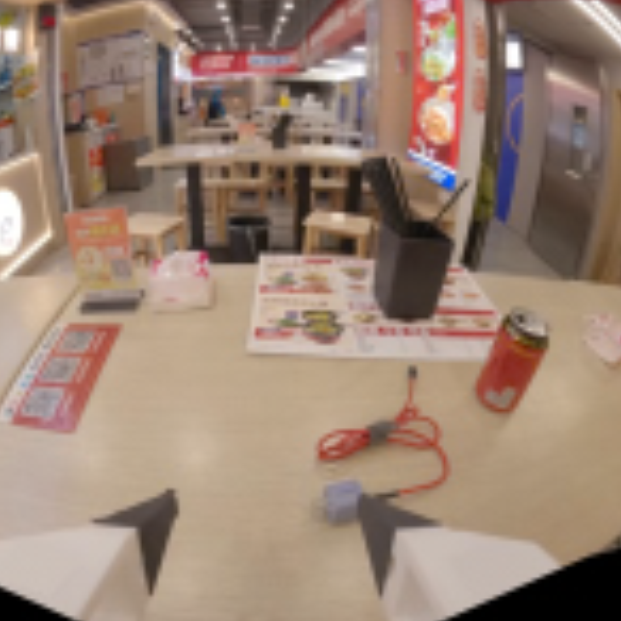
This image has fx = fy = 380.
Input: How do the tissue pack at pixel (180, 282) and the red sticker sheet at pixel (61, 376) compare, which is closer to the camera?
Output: the red sticker sheet
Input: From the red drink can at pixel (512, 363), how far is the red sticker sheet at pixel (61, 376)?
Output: ~521 mm
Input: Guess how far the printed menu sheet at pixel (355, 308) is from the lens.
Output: ~558 mm
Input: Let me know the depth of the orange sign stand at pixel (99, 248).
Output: ~480 mm
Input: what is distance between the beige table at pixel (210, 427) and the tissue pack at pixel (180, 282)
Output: ~237 mm
